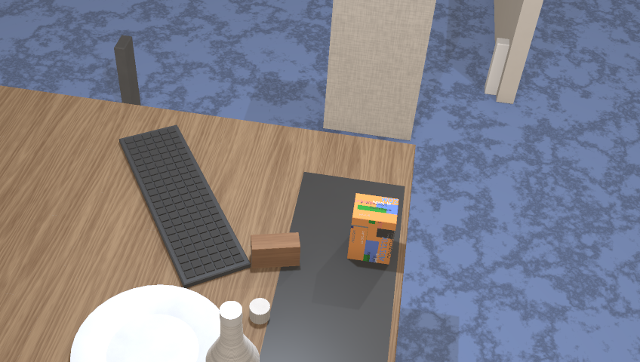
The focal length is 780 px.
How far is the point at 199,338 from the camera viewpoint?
1.335 m

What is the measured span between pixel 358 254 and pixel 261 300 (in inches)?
8.58

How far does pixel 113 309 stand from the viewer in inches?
53.55

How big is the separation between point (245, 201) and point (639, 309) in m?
1.629

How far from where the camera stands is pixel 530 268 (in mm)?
2697

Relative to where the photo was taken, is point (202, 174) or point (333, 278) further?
point (202, 174)

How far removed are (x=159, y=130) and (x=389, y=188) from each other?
1.694ft

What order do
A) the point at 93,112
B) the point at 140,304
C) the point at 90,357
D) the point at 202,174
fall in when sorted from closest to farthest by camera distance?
the point at 90,357
the point at 140,304
the point at 202,174
the point at 93,112

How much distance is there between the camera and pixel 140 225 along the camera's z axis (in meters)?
1.521

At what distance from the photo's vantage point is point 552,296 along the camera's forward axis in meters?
2.614

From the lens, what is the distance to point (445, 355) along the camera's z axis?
242.2 centimetres

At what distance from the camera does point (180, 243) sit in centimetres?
147.1

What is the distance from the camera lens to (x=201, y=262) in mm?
1445

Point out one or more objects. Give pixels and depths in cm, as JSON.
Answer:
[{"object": "box", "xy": [373, 228], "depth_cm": 142.3}, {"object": "block", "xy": [275, 250], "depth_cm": 143.0}, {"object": "keyboard", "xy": [183, 207], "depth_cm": 154.0}, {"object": "cap", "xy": [260, 311], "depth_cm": 135.5}]

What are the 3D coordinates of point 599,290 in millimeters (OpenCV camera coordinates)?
(950, 373, 2645)

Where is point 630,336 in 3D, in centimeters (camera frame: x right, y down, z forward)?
(100.3, 50.3, 251.4)

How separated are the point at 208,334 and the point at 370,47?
1.750 m

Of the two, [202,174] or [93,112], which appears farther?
[93,112]
